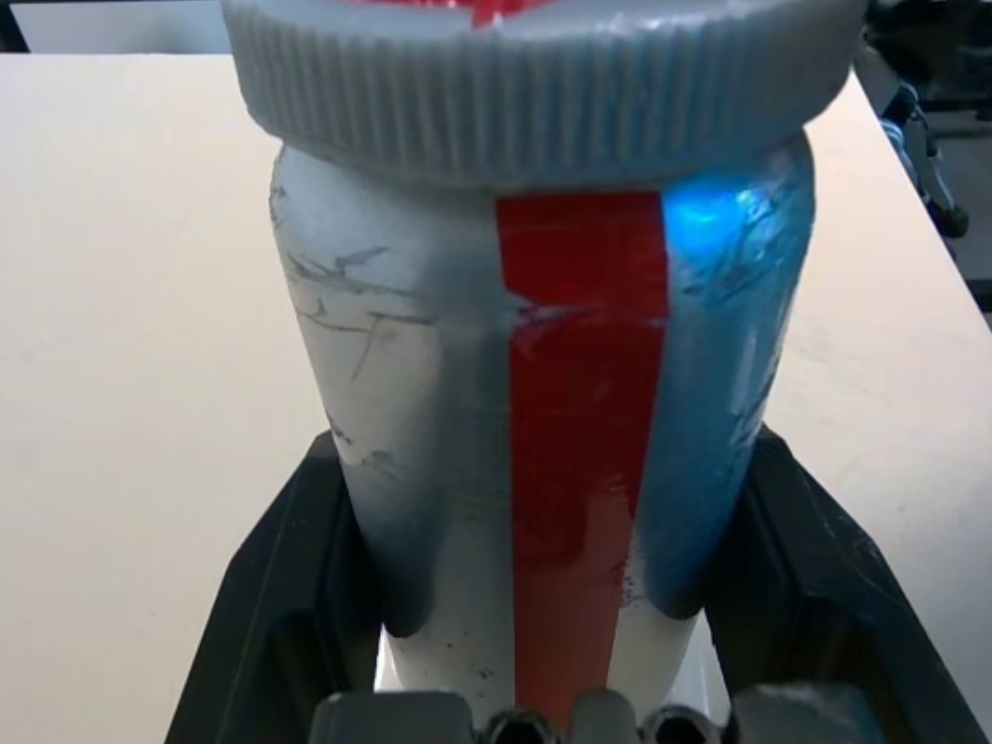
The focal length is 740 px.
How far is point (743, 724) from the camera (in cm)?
6.5
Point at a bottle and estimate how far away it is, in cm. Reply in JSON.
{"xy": [543, 179], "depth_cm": 6.0}
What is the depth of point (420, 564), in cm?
9.4
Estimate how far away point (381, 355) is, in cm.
7.2
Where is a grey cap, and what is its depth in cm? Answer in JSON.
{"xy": [506, 71], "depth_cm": 5.5}
